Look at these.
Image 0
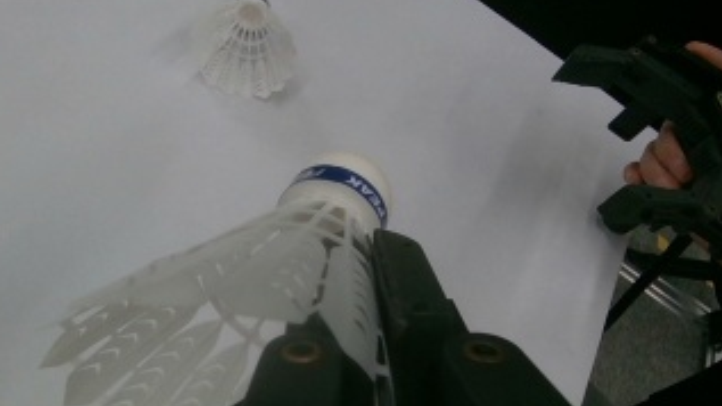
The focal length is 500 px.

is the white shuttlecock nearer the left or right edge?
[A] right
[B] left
B
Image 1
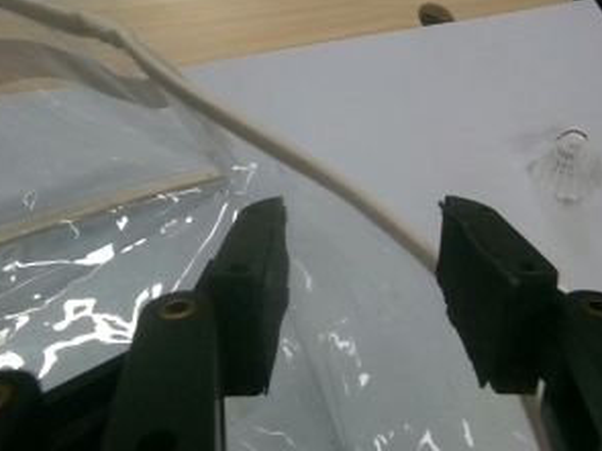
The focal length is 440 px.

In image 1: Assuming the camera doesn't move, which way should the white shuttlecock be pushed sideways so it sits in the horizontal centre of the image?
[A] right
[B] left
B
